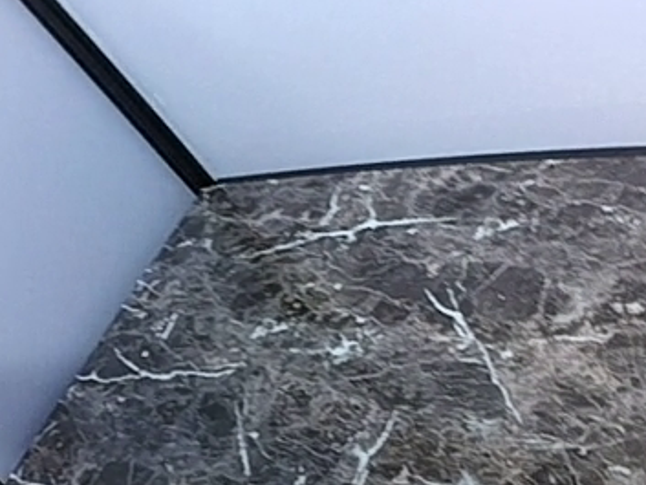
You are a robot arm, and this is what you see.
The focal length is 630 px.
- How far is the surface at <462, 432> to the surface at <324, 257>?
- 284 millimeters
- Could you check if the surface at <257, 418> is closer to the camera than 300 millimeters? Return a boolean.
- false
- Quick check: how far is the surface at <257, 418> from the surface at <59, 66>?
- 588 millimeters
- Is the surface at <462, 432> nearer to the camera than the surface at <324, 257>, or the other way round?
- the surface at <462, 432>
- Depth estimate for the surface at <624, 167>, please.
- 543 millimeters
